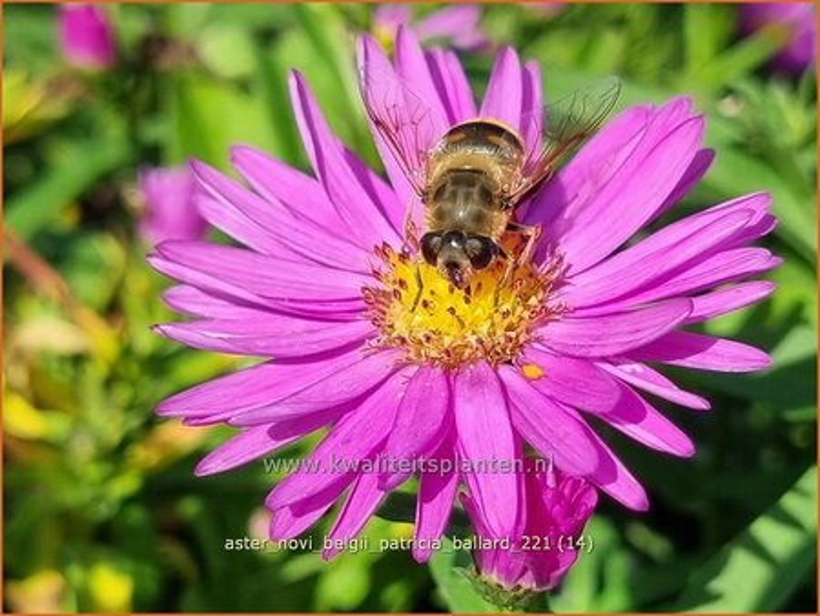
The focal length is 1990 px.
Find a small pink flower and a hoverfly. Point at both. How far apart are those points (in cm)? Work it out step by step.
Small pink flower: at (456, 339), depth: about 11.8 cm
Hoverfly: at (476, 168), depth: about 11.6 cm
Difference in the image plane: about 1.0 cm
Depth difference = 11.8 - 11.6 = 0.2 cm
Distance = sqrt(difference in the image plane^2 + depth difference^2) = sqrt(1.0^2 + 0.2^2) = 1.0 cm
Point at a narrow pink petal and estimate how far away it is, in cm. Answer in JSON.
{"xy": [268, 336], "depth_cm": 11.1}
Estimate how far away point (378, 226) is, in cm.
12.2
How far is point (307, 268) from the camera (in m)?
0.118
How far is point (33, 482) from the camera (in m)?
0.144
